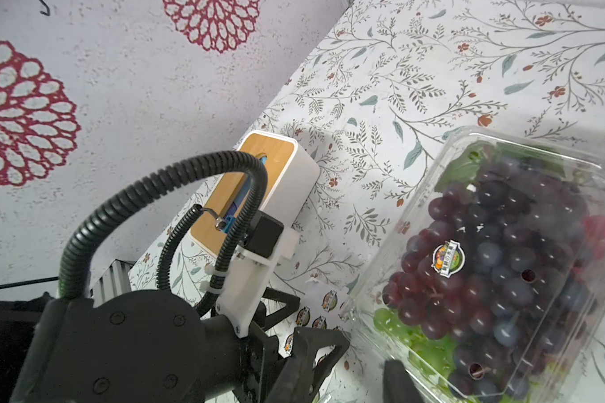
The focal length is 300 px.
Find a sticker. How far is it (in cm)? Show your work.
Pixel: (449, 259)
Opposite edges: (433, 267), (462, 251)
Apparent size = √((462 − 433)² + (267 − 251)²) = 33 px
Physical size ≈ 2.3 cm
Distance = focal length × physical size / apparent size = 300 × 2.3 / 33 = 20.9 cm
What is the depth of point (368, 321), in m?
0.31
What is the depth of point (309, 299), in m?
0.36
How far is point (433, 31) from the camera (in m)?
0.46
